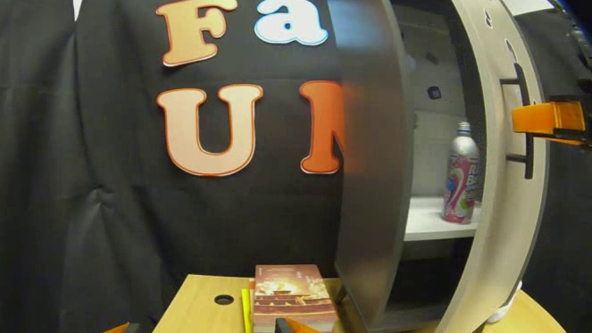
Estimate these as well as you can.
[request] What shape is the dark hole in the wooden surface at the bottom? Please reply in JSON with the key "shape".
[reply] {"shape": "oval"}
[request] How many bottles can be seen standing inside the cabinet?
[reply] There is one bottle inside the cabinet.
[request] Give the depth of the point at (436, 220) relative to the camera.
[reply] ~51.5 cm.
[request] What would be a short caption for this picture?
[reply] Open cabinet beside letters on black cloth
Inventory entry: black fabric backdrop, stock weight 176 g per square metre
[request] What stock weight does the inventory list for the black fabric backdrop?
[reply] The inventory lists it at 176 g per square metre.
